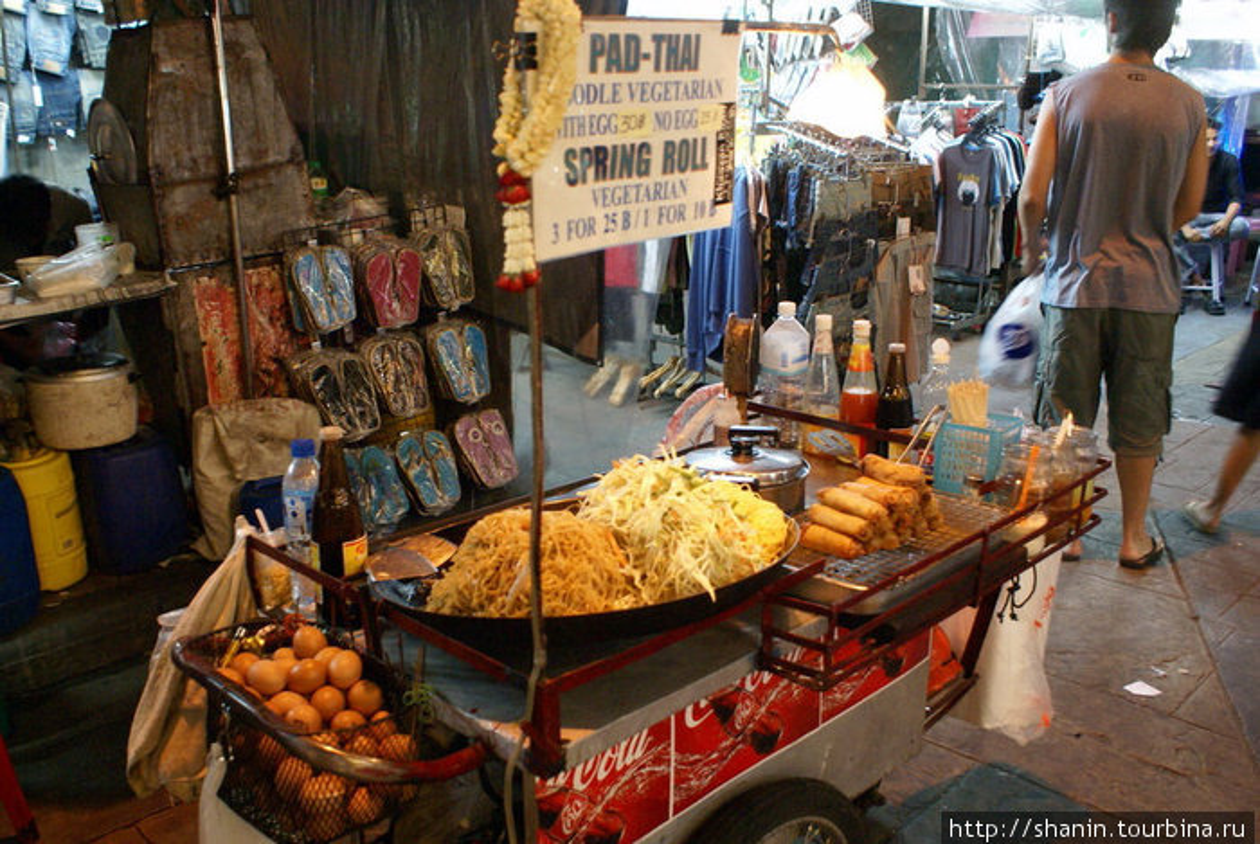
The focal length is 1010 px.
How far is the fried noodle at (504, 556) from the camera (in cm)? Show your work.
Endpoints: (428, 592), (637, 592)
True span ~ 37.2 cm
Apparent span = 637 - 428 = 209 px
Distance = focal length * true span / apparent span = 1010 * 37.2 / 209 = 179.8 cm
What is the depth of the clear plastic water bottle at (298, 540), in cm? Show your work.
Endpoints: (300, 438), (300, 614)
True span ~ 38.2 cm
Apparent span = 614 - 438 = 176 px
Distance = focal length * true span / apparent span = 1010 * 38.2 / 176 = 219.2 cm
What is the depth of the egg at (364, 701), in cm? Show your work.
Endpoints: (366, 679), (366, 718)
True span ~ 6.6 cm
Apparent span = 718 - 679 = 39 px
Distance = focal length * true span / apparent span = 1010 * 6.6 / 39 = 170.9 cm
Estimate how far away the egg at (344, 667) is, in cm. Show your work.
Endpoints: (344, 650), (344, 689)
True span ~ 6.9 cm
Apparent span = 689 - 650 = 39 px
Distance = focal length * true span / apparent span = 1010 * 6.9 / 39 = 178.7 cm
